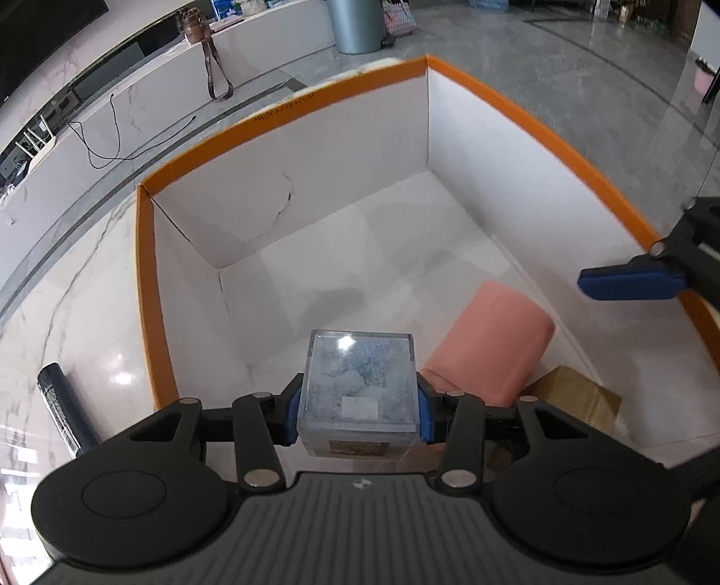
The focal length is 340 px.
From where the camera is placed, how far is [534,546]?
36 millimetres

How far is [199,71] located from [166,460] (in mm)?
1565

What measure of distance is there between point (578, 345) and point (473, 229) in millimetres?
118

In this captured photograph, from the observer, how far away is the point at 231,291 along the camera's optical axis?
25.0 cm

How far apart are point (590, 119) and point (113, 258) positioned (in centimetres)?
137.8

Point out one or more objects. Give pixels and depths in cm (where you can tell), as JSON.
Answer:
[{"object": "clear plastic cube box", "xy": [358, 387]}, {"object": "dark cylinder", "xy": [61, 405]}, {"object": "brown cardboard packet", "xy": [576, 398], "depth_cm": 13.1}, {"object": "white marble table", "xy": [68, 315]}, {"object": "pink cylinder", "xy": [488, 344], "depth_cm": 15.4}]

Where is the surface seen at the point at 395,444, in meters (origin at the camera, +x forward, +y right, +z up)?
(0.118, 0.013, -0.055)

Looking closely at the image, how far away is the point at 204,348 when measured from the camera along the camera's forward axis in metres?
0.17

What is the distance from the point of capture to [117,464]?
2.02 inches

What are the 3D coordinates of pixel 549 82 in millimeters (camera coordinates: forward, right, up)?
(986, 761, 881)

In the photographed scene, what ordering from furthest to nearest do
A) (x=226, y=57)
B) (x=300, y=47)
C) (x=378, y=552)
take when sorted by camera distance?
(x=300, y=47), (x=226, y=57), (x=378, y=552)

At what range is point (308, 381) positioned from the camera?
120 millimetres

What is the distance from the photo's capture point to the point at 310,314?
234mm

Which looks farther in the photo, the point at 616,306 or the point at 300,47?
the point at 300,47

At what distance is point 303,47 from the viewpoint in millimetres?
1225

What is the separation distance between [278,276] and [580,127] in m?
1.16

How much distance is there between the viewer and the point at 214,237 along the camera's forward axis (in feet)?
0.75
